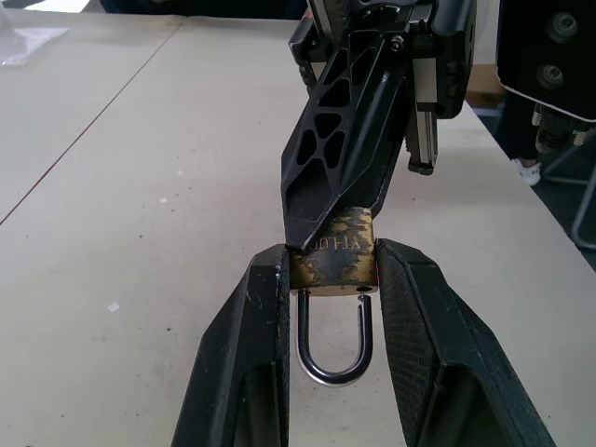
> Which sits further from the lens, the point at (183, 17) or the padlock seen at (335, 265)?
The point at (183, 17)
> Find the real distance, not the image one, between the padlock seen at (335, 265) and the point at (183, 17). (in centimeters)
69.0 cm
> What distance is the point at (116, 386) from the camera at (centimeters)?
16.7 cm
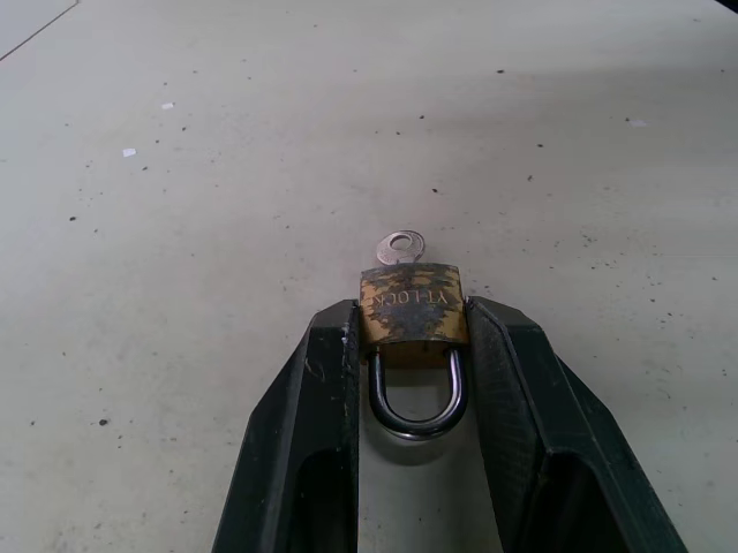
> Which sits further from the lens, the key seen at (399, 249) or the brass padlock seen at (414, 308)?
The key
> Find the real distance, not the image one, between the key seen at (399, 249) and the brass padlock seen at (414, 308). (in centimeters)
2.9 cm
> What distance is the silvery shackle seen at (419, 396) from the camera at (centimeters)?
9.2 cm
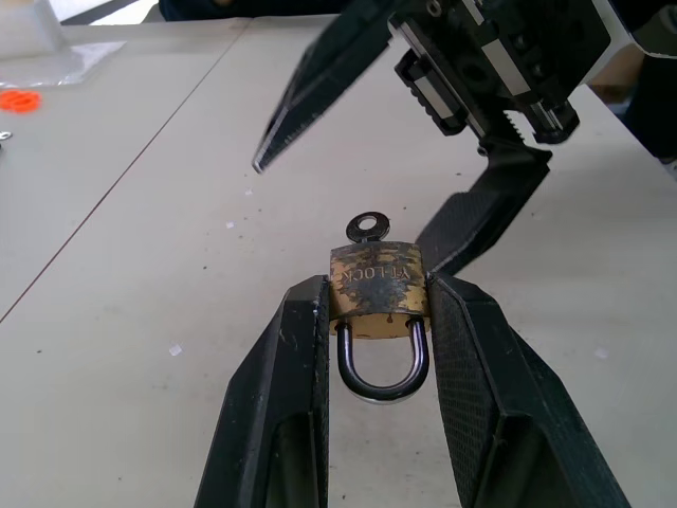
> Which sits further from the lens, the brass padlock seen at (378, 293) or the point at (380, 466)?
The point at (380, 466)
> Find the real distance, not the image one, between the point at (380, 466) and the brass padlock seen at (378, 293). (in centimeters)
8.8 cm
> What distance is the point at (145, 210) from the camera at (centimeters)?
27.8 cm
